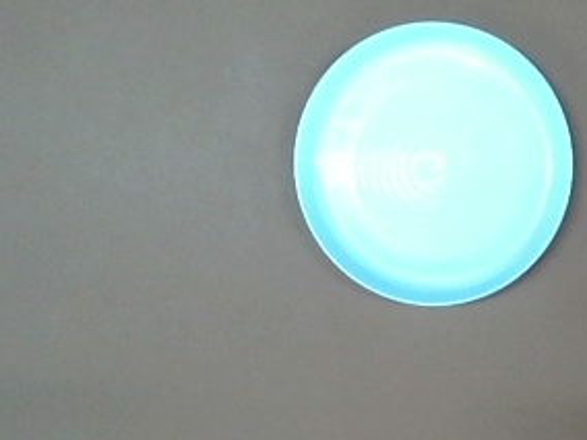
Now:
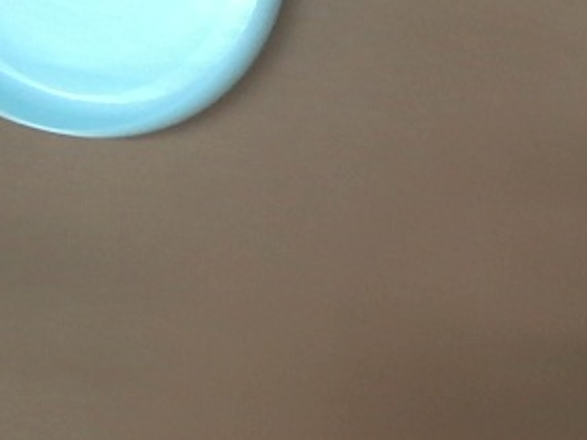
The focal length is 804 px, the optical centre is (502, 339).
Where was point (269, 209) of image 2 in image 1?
[564, 342]
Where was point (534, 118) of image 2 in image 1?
out of view
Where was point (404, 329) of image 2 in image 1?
out of view
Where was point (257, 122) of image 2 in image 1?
[552, 281]
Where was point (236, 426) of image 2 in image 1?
out of view
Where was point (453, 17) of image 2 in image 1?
out of view
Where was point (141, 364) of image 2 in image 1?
out of view
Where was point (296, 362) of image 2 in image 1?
out of view
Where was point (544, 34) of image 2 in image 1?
out of view
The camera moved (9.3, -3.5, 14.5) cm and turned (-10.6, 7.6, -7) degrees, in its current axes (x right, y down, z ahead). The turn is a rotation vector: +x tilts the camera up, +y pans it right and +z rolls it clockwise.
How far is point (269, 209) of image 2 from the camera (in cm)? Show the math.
Same point in image 1: (564, 342)
Lens distortion: small
Corrected for the turn = (564, 342) rotated by (10.6, -7.6, 7) degrees = (466, 193)
Parallax in x = 466 - 269 = 197 px
Pixels from centre = 466 - 502 = -36 px
Depth = (focal length × move right - pixels from centre × move ahead) / parallax = (804 × 9.3 - (-36) × 14.5) / 197 = (7477.2 - (-522)) / 197 = 7999.2 / 197 = 40.6 cm
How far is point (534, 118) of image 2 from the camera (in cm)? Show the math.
Same point in image 1: out of view, so can't triangulate
Depth ≈ 40.2 cm
